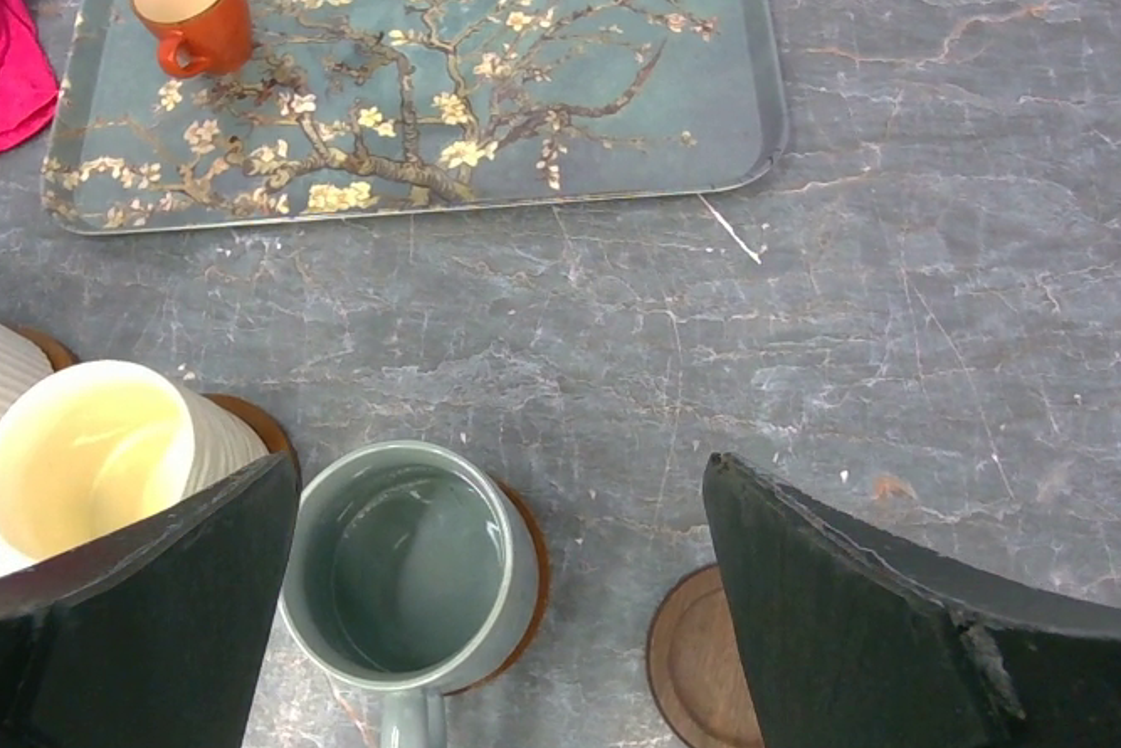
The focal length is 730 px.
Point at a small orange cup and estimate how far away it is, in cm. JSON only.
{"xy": [195, 12], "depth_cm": 41.4}
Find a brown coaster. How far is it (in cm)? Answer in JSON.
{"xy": [694, 661], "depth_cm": 32.9}
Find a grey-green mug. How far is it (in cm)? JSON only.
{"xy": [412, 567], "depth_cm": 35.3}
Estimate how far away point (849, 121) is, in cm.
41.9
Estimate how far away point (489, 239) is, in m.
0.417
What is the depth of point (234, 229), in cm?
43.6
